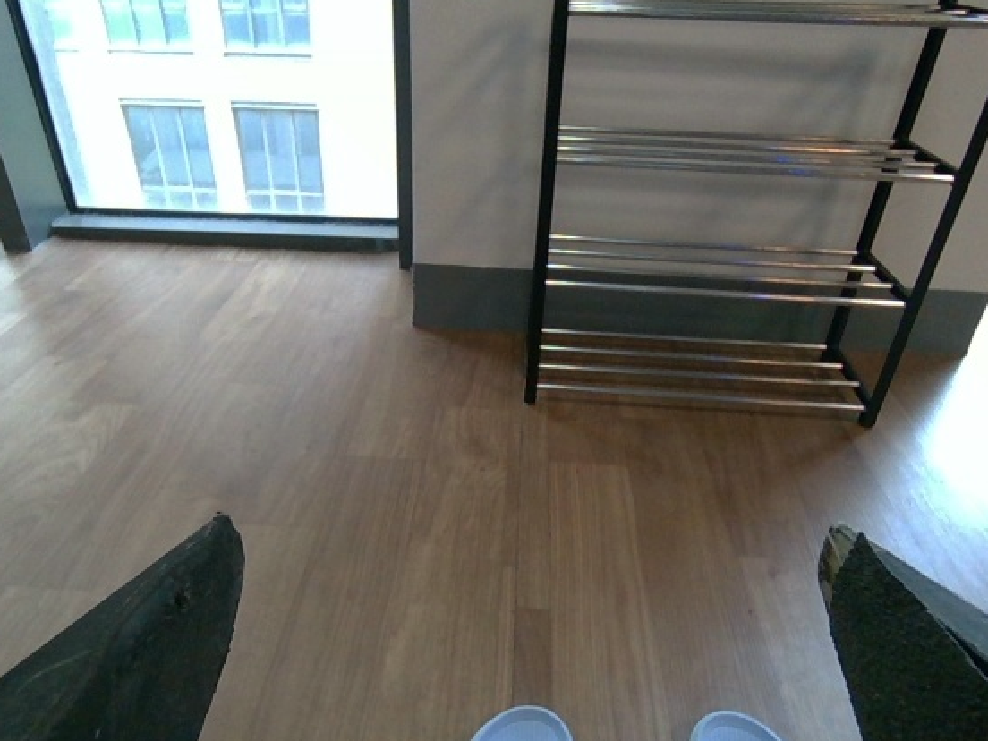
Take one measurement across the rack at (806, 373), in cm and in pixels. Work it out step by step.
Real size ≈ 48.2 cm
Edges: (543, 160), (965, 189)
Size in the image = √((965 - 543)² + (189 - 160)²) = 423 px
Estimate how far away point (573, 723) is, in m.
0.631
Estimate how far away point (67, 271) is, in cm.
147.1
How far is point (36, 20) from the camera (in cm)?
147.1
